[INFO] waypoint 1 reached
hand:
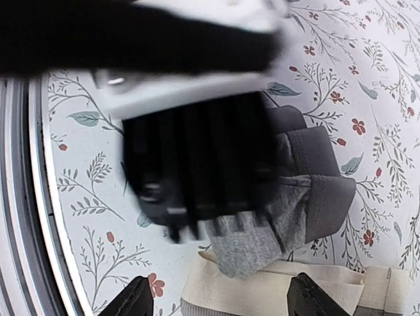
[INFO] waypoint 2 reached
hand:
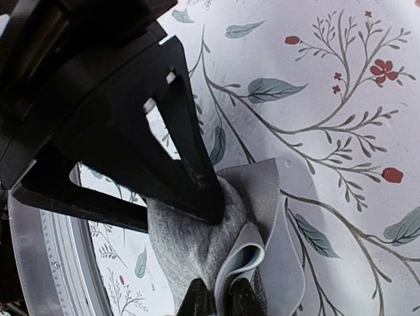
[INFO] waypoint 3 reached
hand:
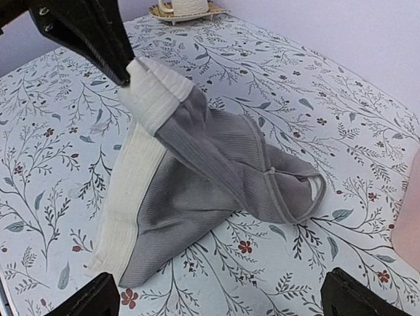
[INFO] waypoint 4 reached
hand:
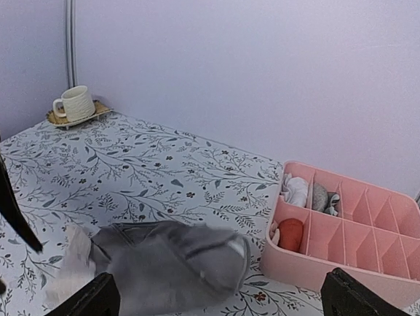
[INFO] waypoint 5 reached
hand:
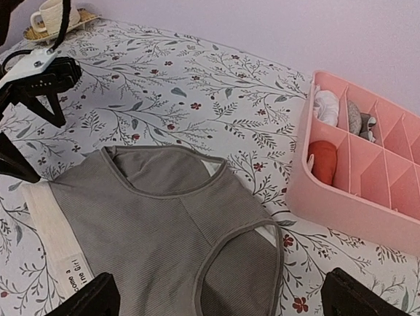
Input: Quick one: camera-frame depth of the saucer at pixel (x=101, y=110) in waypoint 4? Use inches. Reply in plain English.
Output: Looks like 29.7 in.
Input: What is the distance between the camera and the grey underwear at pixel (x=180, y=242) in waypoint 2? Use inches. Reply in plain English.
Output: I'd estimate 3.8 in.
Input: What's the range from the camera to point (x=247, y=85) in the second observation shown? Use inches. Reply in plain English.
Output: About 5.1 in from the camera.
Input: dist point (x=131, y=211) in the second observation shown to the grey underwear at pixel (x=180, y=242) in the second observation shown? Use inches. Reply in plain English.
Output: Roughly 1.1 in in a straight line.
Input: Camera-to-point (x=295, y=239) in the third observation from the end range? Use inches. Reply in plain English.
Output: It's about 9.3 in away.
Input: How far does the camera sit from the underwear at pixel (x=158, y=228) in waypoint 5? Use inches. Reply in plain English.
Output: About 10.2 in from the camera.
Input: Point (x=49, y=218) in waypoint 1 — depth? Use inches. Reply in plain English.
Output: 7.3 in from the camera.
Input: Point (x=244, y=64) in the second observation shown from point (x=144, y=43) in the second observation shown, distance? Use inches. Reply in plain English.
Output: It comes to 3.0 in.
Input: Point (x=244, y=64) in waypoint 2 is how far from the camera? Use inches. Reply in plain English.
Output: Estimated at 5.2 in.
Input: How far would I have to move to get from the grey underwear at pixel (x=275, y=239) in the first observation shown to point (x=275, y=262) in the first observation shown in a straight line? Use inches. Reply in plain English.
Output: Looks like 1.7 in.
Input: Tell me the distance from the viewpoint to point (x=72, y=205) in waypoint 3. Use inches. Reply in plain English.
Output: Close to 10.0 in.
